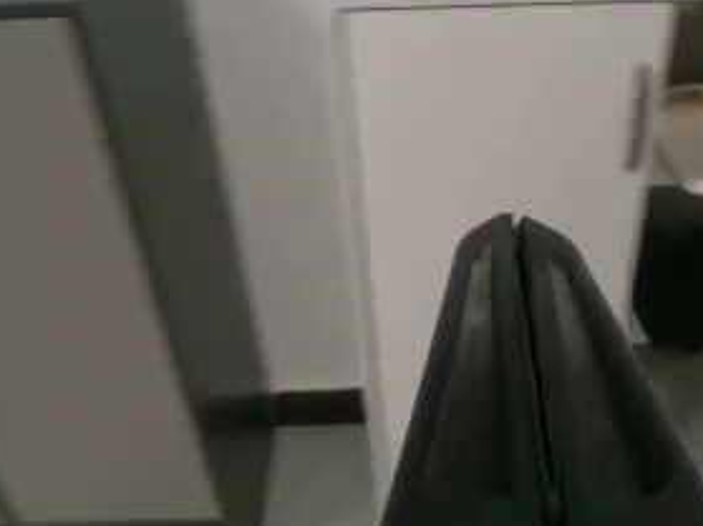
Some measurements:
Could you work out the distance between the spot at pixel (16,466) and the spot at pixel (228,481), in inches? about 8.8 inches
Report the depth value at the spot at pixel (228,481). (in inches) about 38.9 inches
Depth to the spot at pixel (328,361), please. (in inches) about 47.7 inches
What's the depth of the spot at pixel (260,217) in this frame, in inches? about 41.6 inches
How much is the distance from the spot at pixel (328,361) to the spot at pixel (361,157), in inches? about 23.0 inches
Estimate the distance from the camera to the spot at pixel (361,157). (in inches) about 26.5 inches
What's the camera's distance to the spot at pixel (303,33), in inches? about 35.5 inches
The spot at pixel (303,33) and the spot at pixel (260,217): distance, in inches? about 9.9 inches
